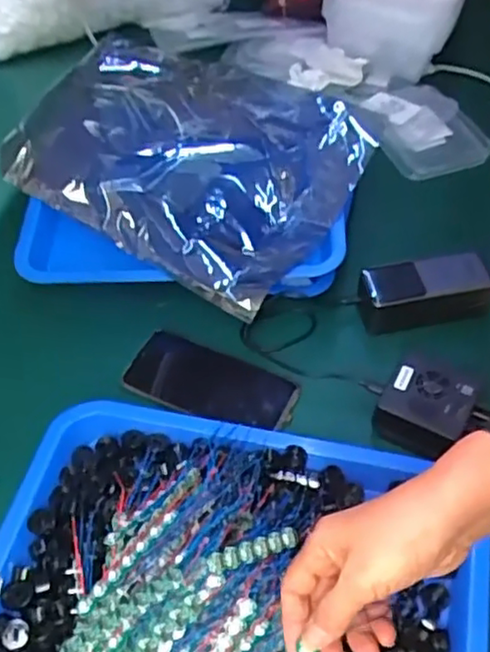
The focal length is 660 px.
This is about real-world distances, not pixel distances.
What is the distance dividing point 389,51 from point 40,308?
1.825ft

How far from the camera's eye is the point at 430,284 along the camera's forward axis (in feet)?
2.170

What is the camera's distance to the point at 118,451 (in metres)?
0.590

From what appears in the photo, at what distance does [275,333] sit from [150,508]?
249mm

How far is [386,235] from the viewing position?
2.652 feet

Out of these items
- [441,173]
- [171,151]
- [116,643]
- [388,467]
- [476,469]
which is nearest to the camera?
[476,469]

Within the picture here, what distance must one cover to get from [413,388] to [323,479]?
0.379ft

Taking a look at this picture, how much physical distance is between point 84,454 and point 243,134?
1.191 ft

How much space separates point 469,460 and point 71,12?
789mm

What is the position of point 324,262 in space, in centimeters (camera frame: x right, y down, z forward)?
(7.7, -6.1, 64.3)

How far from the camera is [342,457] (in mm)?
567

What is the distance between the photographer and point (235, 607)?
18.47 inches

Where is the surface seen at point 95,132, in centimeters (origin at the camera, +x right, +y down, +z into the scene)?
(-16.8, -21.9, 76.4)

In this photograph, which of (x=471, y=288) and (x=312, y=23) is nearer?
(x=471, y=288)

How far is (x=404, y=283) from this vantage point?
2.176 feet

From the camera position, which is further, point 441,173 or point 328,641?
point 441,173

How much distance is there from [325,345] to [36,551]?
0.340m

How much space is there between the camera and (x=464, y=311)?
2.230 feet

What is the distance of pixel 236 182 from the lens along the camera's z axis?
69.2 cm

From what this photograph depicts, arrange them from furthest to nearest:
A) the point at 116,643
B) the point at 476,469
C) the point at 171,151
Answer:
the point at 171,151
the point at 116,643
the point at 476,469

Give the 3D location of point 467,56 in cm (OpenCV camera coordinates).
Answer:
(29.4, -35.5, 88.4)

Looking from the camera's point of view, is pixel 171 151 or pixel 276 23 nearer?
pixel 171 151

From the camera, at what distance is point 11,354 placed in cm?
67.4
